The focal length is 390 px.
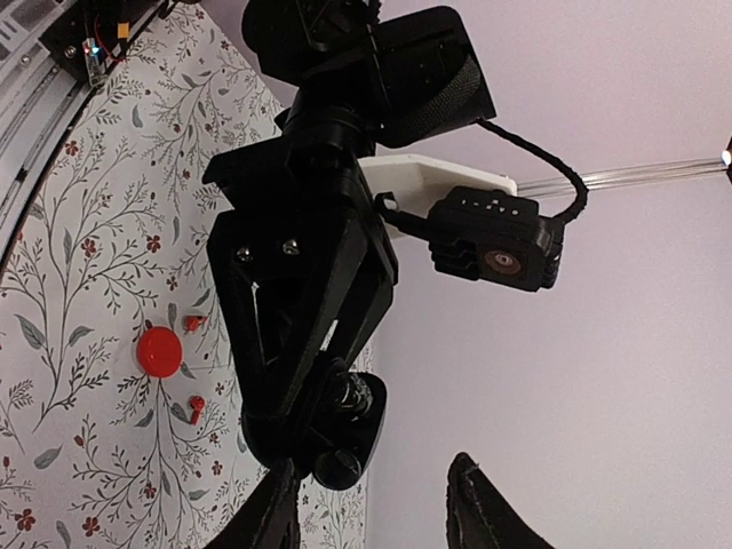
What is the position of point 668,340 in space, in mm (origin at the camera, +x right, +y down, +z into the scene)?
(612, 138, 621)

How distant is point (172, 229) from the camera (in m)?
0.38

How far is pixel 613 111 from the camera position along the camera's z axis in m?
0.63

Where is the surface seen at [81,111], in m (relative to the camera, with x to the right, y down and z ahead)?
(-0.268, -0.151, 0.276)

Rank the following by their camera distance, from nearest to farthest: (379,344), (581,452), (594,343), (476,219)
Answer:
(476,219) < (581,452) < (594,343) < (379,344)

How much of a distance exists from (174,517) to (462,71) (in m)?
0.44

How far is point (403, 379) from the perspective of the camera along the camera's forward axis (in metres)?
0.82

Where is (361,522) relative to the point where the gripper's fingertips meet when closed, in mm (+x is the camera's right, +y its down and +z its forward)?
(-12, 443, 573)

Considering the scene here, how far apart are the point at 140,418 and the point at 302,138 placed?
31.2 cm

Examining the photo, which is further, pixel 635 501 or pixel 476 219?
pixel 635 501

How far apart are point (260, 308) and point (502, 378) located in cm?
68.6

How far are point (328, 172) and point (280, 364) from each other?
0.238ft

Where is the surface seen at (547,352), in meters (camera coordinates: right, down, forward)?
(0.365, 0.163, 0.723)

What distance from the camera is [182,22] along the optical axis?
400mm

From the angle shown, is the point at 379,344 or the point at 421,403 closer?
the point at 421,403

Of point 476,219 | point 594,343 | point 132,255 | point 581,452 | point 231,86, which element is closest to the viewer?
point 476,219

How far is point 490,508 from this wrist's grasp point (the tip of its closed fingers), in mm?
37

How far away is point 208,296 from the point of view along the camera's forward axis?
420mm

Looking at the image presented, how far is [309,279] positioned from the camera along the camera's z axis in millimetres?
136

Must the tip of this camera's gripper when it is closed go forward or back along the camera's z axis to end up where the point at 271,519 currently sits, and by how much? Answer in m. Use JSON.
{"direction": "back", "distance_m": 0.027}

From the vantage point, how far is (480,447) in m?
0.69

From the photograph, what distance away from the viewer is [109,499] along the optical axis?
0.820 feet

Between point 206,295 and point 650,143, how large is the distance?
36.30 inches

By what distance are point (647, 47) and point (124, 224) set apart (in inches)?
32.35

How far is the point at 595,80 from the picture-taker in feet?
1.89

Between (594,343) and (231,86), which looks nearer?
(231,86)

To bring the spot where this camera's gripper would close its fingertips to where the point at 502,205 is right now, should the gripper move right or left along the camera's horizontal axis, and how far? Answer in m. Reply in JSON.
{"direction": "right", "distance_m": 0.049}
